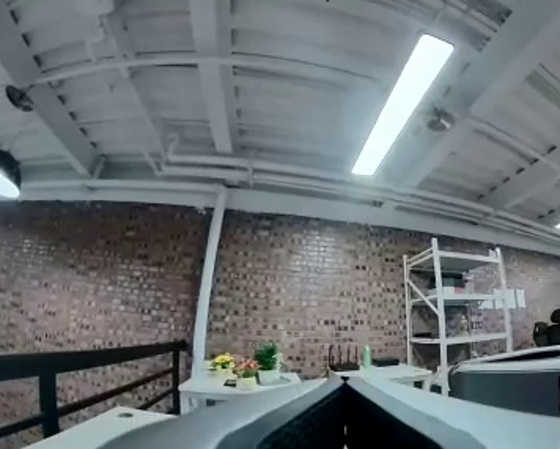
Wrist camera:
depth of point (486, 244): 2.69 m
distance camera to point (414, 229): 2.71 m
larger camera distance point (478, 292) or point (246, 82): point (478, 292)
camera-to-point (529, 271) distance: 2.51 m
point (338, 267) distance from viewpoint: 2.48 m
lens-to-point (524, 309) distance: 2.24 m
